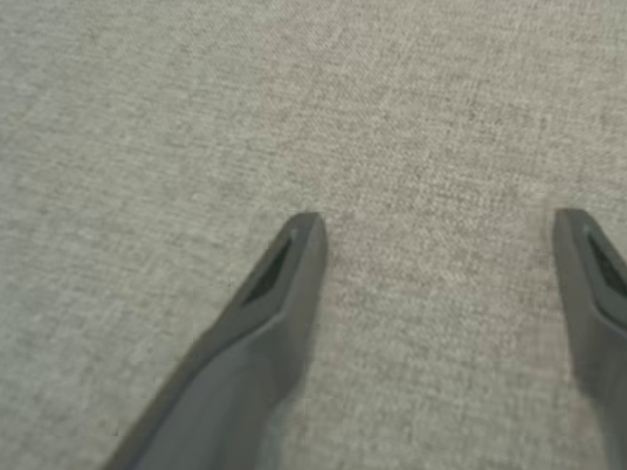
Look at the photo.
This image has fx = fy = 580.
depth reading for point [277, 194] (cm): 11.4
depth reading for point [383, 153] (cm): 11.5
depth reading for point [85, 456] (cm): 9.3
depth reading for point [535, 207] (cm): 10.1
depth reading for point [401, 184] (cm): 11.0
